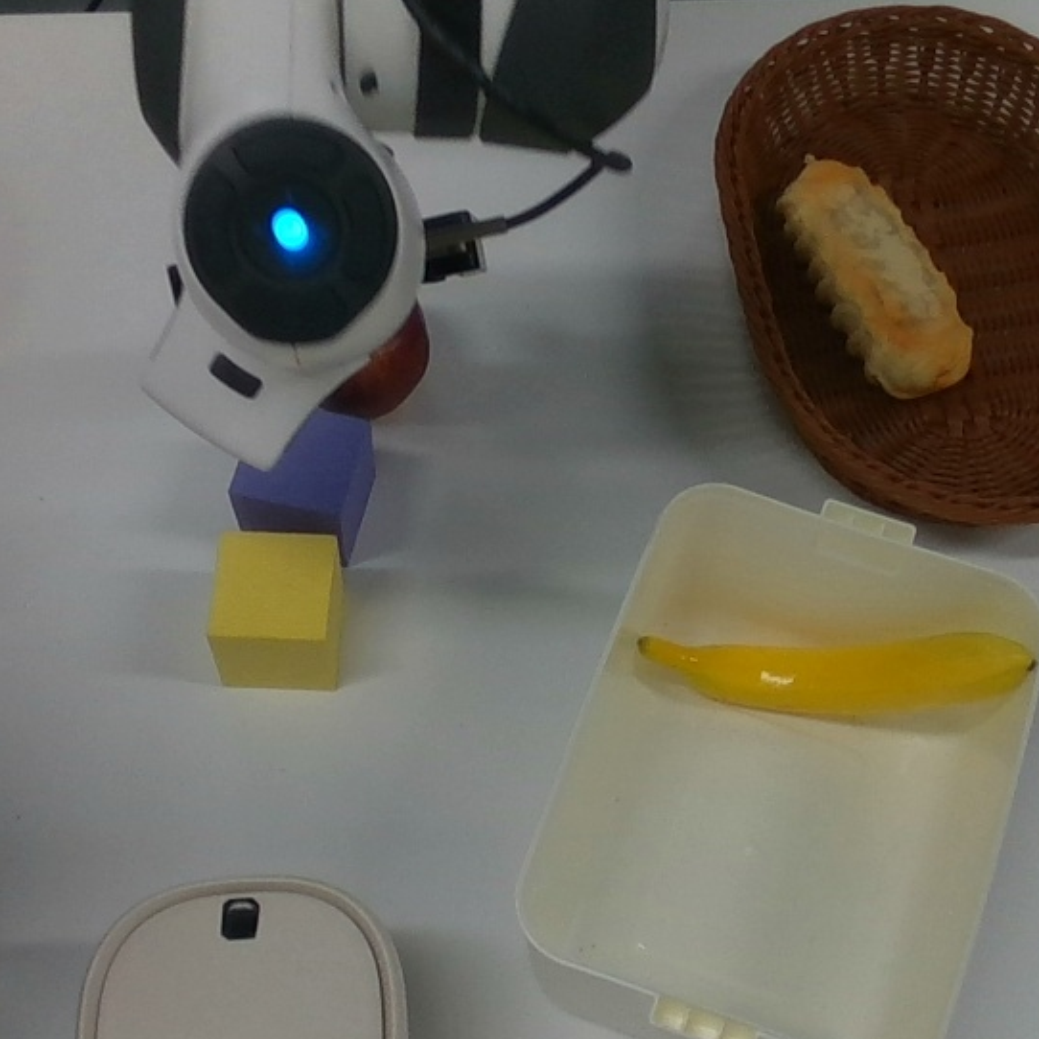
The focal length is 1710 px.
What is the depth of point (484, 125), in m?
0.603
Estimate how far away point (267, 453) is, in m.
0.703
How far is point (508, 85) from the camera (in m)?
0.582
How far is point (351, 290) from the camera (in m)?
0.551
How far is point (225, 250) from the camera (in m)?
0.542
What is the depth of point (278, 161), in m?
0.535
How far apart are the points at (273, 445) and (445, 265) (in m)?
0.145
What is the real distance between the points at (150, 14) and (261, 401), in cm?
16.5
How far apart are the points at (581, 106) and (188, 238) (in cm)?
14.5
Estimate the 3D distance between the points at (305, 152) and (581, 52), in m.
0.105
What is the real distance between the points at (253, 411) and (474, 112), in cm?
16.4
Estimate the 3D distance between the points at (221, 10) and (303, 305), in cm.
10.0
